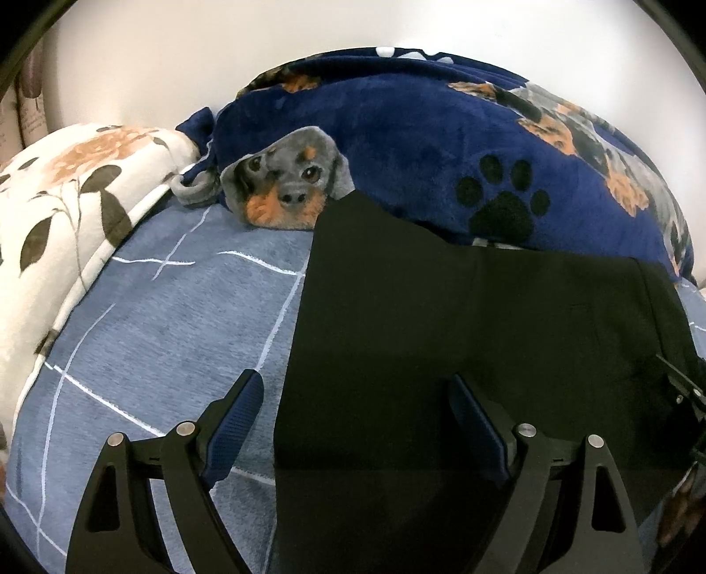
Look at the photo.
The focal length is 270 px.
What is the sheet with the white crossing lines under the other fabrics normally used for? It is normally used to cover a mattress so that someone can sleep on it.
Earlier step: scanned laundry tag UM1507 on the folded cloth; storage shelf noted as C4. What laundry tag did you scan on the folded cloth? UM1507
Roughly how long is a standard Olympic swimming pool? A standard Olympic swimming pool is 50 metres long.
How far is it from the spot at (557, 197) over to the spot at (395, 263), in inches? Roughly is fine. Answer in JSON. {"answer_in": 6}
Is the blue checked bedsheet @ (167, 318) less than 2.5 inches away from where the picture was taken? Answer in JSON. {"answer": false}
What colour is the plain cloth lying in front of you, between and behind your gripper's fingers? Black
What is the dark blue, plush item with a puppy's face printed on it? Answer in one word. Blanket
